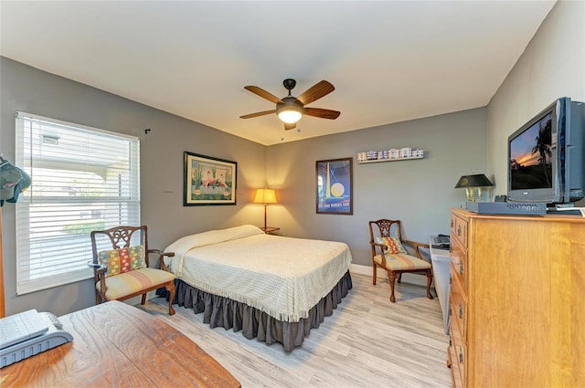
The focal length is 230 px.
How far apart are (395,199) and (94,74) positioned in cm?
407

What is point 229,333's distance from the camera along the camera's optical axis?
2311 millimetres

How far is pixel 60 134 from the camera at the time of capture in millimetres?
2293

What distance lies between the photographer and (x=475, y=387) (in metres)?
1.03

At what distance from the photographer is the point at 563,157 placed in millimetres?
1032

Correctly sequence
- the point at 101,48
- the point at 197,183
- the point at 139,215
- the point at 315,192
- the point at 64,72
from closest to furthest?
the point at 101,48, the point at 64,72, the point at 139,215, the point at 197,183, the point at 315,192

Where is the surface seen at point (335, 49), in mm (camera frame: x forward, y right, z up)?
(1887, 356, 1185)

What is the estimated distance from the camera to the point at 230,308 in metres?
2.36

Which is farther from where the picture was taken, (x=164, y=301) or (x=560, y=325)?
(x=164, y=301)

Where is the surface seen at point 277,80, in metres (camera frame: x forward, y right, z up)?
(2.36, -0.15, 1.16)

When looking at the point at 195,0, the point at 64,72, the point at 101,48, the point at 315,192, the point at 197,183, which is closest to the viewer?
the point at 195,0

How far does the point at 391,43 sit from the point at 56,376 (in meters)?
2.55

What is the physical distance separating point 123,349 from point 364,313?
248 centimetres

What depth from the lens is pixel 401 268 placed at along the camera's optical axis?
9.62ft

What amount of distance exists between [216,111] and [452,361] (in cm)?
356

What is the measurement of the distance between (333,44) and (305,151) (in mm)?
2736

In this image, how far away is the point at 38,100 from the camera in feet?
7.09

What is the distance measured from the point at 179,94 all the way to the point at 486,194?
404 cm

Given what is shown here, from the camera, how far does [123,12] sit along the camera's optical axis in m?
1.50

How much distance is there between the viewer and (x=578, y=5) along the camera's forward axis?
4.01 feet

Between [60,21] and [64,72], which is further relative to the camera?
[64,72]

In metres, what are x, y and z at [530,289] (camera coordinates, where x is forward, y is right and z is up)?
(0.93, 0.96, -0.39)

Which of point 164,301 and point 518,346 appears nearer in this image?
point 518,346
